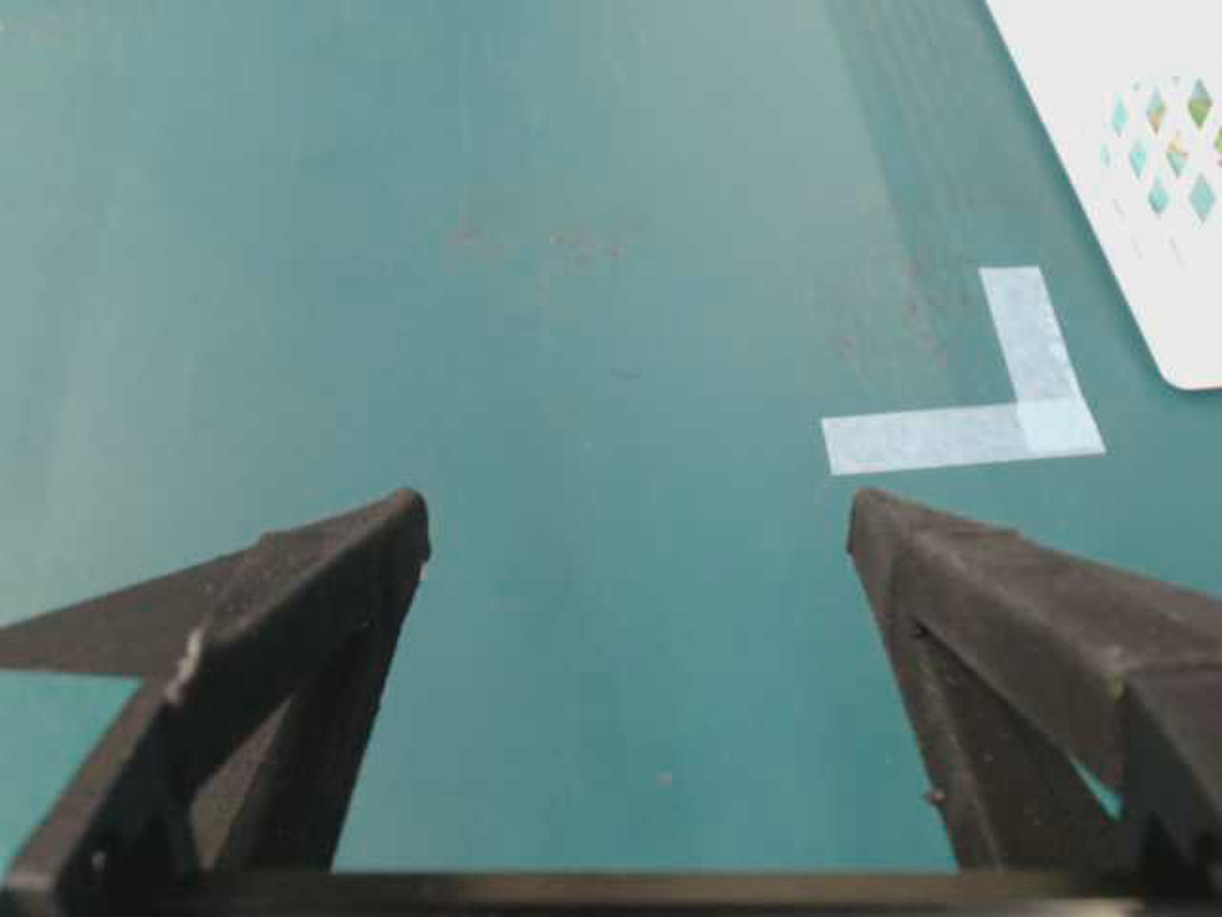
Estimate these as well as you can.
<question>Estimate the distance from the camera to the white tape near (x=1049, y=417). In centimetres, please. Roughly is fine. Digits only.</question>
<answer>33</answer>
